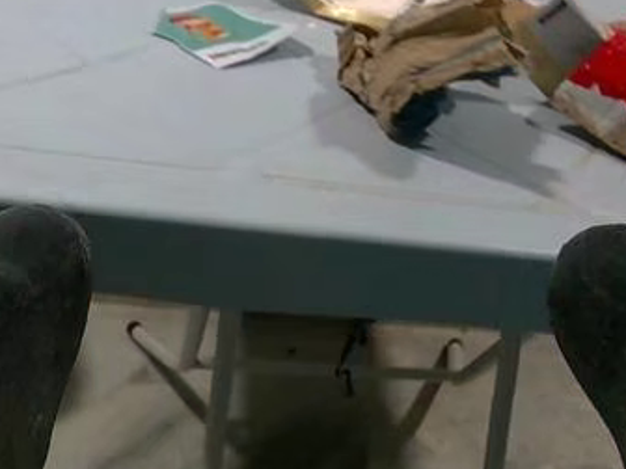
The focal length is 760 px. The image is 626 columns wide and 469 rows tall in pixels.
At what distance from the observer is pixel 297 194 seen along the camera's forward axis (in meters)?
0.307

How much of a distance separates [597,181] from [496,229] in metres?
0.083

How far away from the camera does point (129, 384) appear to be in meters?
1.145

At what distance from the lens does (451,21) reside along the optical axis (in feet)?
1.096

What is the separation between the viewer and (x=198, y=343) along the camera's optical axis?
3.906ft

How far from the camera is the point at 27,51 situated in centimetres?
37.3

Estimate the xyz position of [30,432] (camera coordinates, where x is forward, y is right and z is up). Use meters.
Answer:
(0.079, -0.030, -0.021)

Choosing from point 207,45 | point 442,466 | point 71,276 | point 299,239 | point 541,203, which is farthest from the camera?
point 442,466

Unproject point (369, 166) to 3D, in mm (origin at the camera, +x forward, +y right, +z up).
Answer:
(337, 25, 30)

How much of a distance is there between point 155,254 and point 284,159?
7.7cm

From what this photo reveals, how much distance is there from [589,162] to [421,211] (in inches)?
4.68

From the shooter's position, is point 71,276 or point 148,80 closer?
point 71,276

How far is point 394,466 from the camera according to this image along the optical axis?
1.119m

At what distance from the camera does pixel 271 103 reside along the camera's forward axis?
0.372 meters

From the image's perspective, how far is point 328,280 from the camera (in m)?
0.298

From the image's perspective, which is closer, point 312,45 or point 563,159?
point 563,159

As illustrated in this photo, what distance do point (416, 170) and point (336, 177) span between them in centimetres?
4.1

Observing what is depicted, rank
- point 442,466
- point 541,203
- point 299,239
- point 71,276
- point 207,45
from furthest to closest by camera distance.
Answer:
1. point 442,466
2. point 207,45
3. point 541,203
4. point 299,239
5. point 71,276

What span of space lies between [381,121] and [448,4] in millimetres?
63

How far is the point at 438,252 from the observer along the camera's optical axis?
298mm

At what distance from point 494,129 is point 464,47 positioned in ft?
0.249

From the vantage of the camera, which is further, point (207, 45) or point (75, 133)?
point (207, 45)

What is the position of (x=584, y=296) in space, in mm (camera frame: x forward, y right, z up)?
(96, 34, -8)
